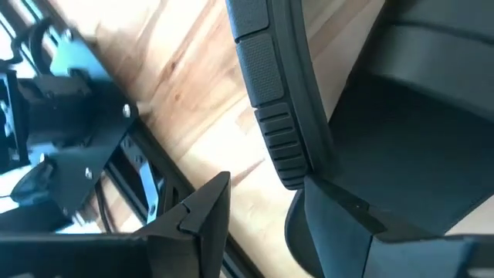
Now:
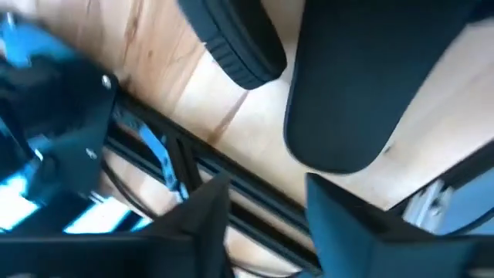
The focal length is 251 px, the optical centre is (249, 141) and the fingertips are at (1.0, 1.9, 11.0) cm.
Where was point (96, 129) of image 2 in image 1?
[102, 152]
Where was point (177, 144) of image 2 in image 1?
[172, 193]
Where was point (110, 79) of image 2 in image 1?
[131, 109]
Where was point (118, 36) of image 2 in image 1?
[154, 72]
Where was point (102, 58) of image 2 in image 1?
[133, 87]
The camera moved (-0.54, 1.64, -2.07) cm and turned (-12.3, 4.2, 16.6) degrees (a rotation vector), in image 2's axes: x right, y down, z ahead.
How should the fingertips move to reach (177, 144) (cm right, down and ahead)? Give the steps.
In image 1: (172, 193)
Lens distortion: small
Without the rotation = (172, 193) rotated by (12.3, -4.2, -16.6) degrees = (165, 162)
Shift in y = 162 − 144 = 18 px
Pixels from centre = 162 − 141 = 21 px
Depth = (focal length × move down − pixels from centre × move ahead) / shift = (251 × 1.64 − 21 × (-2.07)) / 18 = (411.64 − (-43.47)) / 18 = 455.11 / 18 = 25.3 cm
Right of the camera = (x − centre x) × depth / focal length = (177 − 249) × 25.3 / 251 = -7.3 cm
Down from the camera = (y − centre y) × depth / focal length = (144 − 141) × 25.3 / 251 = 0.3 cm
Offset = (right, down, depth) − fingertips = (-7.3, 0.3, 25.3) − (1.0, 1.9, 11.0) = (-8.3, -1.6, 14.3) cm
Would the fingertips close on that exact spot? no
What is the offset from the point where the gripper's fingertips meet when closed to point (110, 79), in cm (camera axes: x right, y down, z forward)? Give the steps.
In image 1: (131, 109)
Lens distortion: small
Without the rotation = (131, 109) rotated by (12.3, -4.2, -16.6) degrees = (90, 92)
Shift in x = 90 − 110 = -20 px
Pixels from centre = 90 − 249 = -159 px
Depth = (focal length × move right − pixels from centre × move ahead) / shift = (251 × (-0.54) − (-159) × (-2.07)) / (-20) = (-135.54 − 329.13) / (-20) = -464.67 / (-20) = 23.2 cm
Right of the camera = (x − centre x) × depth / focal length = (110 − 249) × 23.2 / 251 = -12.8 cm
Down from the camera = (y − centre y) × depth / focal length = (79 − 141) × 23.2 / 251 = -5.7 cm
Offset = (right, down, depth) − fingertips = (-12.8, -5.7, 23.2) − (1.0, 1.9, 11.0) = (-13.8, -7.6, 12.2) cm
Would the fingertips close on that exact spot? no
